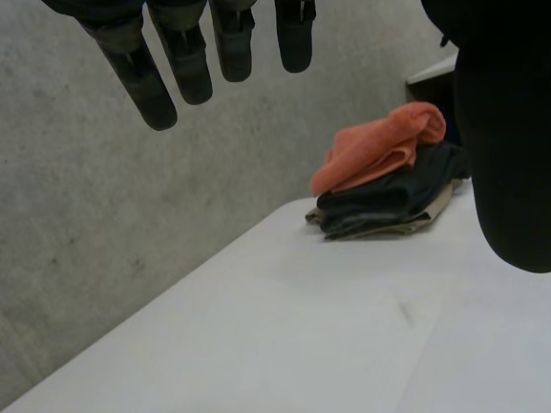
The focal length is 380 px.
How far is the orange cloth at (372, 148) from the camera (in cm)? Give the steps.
Actual size ~ 22.2 cm
Opposite edges: (316, 172), (444, 120)
Size in pixels = sqrt((444 - 316)**2 + (172 - 120)**2) = 138 px
Distance from the camera = focal length * actual size / size in pixels = 380 * 22.2 / 138 = 61.1 cm
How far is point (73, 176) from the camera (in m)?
0.626
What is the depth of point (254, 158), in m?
0.946
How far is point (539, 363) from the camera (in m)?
0.296
